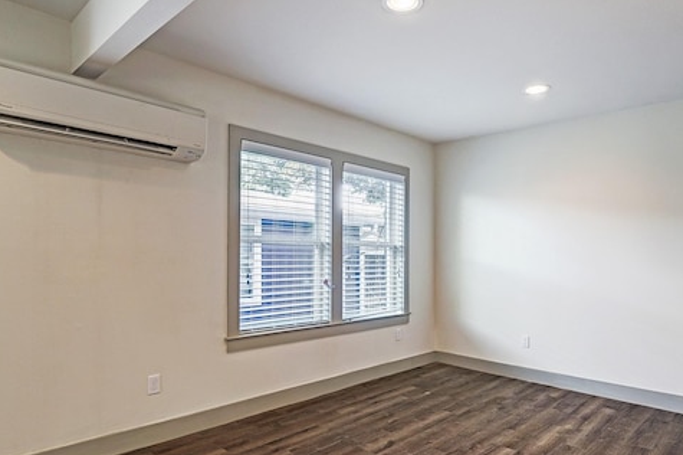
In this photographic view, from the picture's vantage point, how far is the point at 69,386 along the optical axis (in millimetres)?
2679

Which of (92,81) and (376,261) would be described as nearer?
(92,81)

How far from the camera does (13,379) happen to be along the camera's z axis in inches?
98.9

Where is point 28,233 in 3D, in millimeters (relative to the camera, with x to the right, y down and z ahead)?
(-1729, 43, 2612)

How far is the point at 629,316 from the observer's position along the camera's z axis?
3.87m

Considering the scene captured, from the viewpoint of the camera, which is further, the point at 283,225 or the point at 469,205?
the point at 469,205

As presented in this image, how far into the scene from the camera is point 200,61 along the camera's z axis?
10.6 ft

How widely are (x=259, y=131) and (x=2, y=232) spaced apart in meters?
1.82

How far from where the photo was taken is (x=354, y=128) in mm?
4500

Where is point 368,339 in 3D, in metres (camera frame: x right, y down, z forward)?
(0.28, 1.13, 4.51)

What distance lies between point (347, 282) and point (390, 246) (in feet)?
2.50

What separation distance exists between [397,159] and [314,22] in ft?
8.06

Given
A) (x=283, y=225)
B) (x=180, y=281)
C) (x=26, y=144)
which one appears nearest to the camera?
(x=26, y=144)

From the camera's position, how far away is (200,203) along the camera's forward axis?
131 inches

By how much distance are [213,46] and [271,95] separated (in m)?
0.83

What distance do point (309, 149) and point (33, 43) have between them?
200cm

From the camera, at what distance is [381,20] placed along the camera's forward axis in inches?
103

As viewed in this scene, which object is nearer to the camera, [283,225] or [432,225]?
[283,225]

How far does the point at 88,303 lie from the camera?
278 centimetres

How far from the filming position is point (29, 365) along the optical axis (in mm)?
2562

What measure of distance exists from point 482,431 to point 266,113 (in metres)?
2.96

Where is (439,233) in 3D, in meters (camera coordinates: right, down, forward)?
(1.18, 0.08, 5.37)

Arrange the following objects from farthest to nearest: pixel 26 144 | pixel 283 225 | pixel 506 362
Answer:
pixel 506 362, pixel 283 225, pixel 26 144
